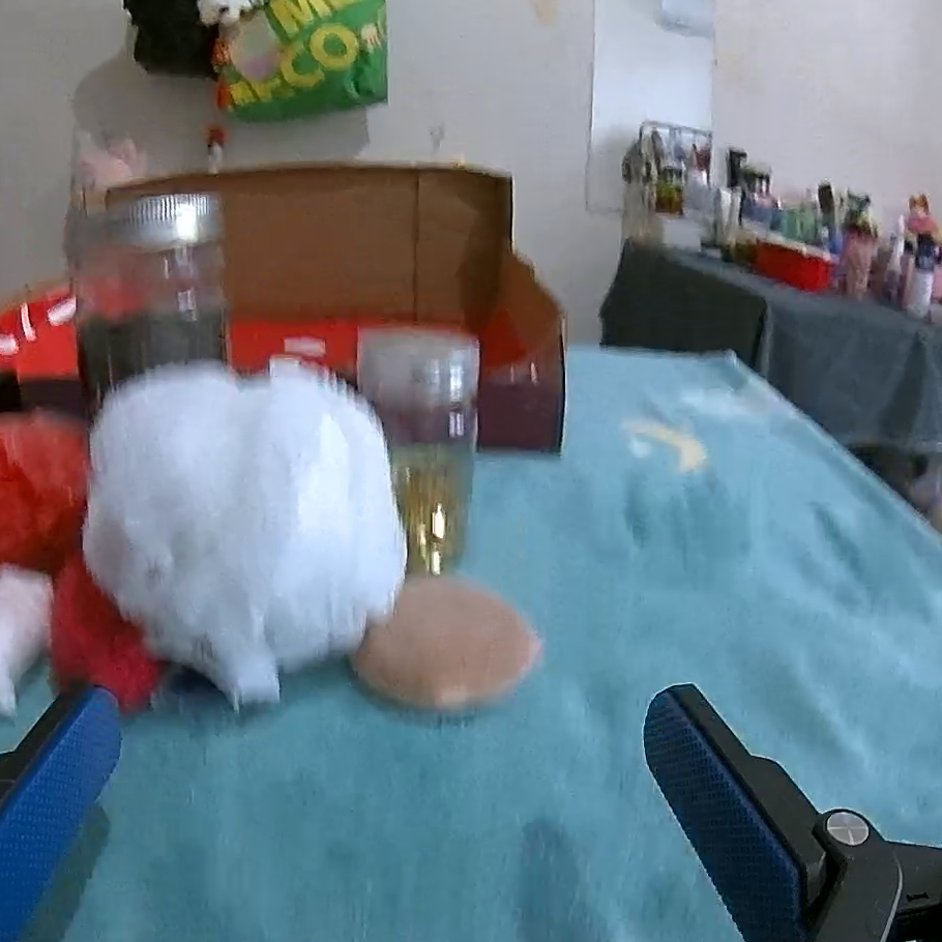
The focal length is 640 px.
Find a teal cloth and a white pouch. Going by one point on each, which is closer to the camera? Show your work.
Teal cloth: pixel (334, 941), depth ~ 10.8 cm
White pouch: pixel (242, 525), depth ~ 13.2 cm
Comparison: 10.8 < 13.2
Closer to the camera: teal cloth
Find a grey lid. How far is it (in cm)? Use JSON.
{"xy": [145, 222], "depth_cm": 17.6}
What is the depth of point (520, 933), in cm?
10.8
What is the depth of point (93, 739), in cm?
9.6
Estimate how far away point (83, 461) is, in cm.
19.1
